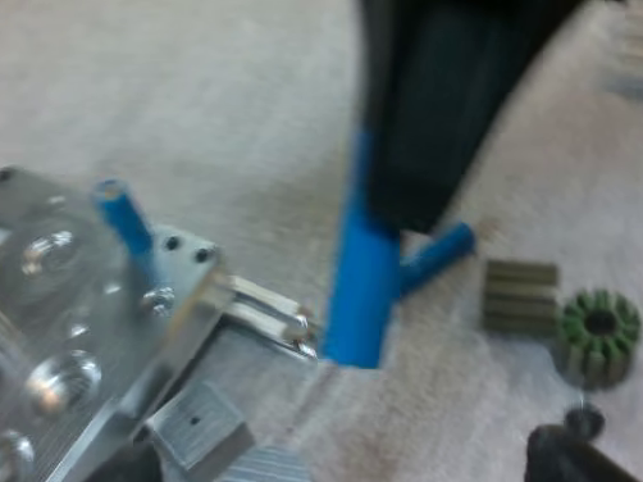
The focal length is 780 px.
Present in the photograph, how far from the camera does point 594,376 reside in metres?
0.403

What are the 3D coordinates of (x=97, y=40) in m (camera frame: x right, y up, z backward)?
(-0.194, 0.174, -0.680)

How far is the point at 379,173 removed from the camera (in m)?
0.194

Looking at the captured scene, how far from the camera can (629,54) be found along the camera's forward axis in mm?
537

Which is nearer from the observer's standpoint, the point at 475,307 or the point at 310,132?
the point at 475,307

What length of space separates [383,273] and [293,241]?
0.998ft

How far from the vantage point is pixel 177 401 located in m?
0.425

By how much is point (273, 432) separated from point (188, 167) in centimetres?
22.1

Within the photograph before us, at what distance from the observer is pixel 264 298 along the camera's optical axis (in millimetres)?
465

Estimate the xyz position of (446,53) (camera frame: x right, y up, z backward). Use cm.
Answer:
(2.9, 4.4, -18.5)

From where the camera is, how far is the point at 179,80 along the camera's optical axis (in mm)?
630

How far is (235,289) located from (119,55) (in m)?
0.293

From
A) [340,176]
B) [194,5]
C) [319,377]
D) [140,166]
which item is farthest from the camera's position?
[194,5]

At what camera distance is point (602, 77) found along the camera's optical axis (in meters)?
0.548

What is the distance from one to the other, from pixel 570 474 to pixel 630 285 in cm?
39.6

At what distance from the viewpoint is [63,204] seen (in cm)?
49.0

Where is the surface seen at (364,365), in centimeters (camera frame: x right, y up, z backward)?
(1.2, -3.5, -21.6)

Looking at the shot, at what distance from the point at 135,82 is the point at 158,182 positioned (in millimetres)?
116

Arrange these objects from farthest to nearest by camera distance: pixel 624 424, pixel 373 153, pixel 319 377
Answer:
pixel 319 377 > pixel 624 424 > pixel 373 153

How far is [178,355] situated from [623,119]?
32.7 cm

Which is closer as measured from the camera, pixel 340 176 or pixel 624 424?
pixel 624 424

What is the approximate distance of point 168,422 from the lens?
41.9cm

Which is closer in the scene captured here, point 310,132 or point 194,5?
point 310,132
